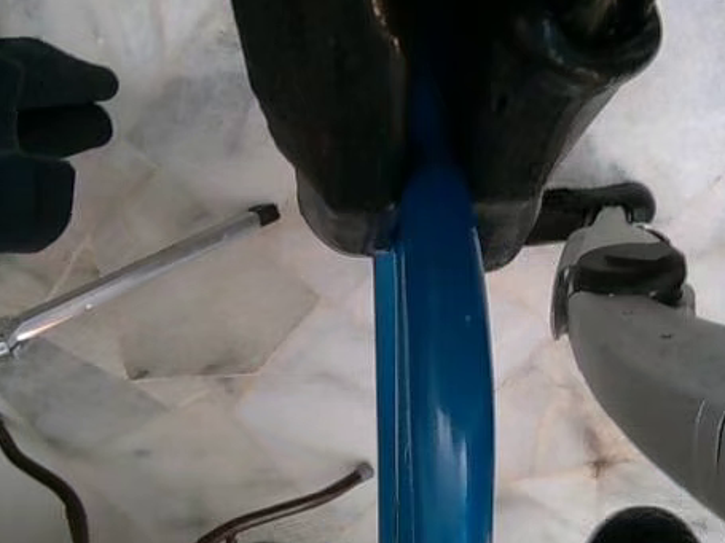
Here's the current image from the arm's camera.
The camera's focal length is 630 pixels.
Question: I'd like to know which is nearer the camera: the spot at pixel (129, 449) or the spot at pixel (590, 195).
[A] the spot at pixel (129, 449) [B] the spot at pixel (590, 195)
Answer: B

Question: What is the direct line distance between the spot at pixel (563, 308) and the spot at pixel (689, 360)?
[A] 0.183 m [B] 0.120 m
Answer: A

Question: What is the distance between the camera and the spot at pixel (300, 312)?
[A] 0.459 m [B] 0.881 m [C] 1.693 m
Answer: B

